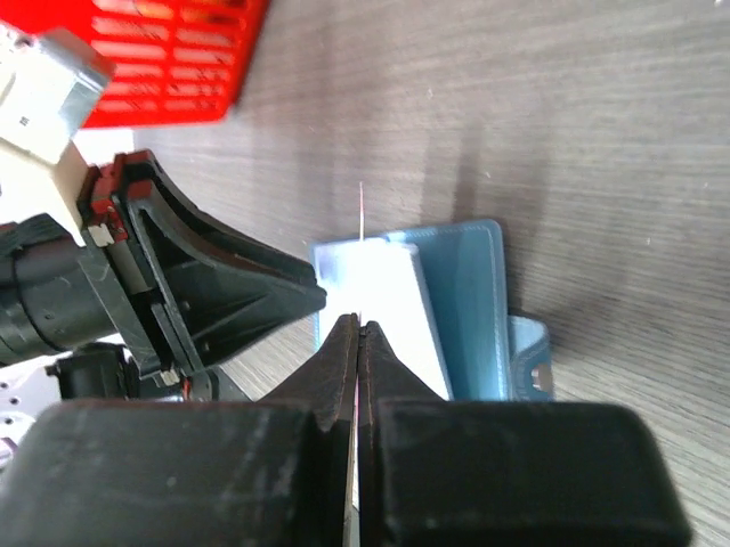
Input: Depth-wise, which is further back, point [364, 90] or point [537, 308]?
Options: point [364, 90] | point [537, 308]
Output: point [364, 90]
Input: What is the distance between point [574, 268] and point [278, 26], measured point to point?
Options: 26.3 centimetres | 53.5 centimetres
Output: 26.3 centimetres
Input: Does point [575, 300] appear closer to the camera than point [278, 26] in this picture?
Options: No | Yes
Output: Yes
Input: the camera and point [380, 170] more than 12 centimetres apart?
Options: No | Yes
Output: Yes
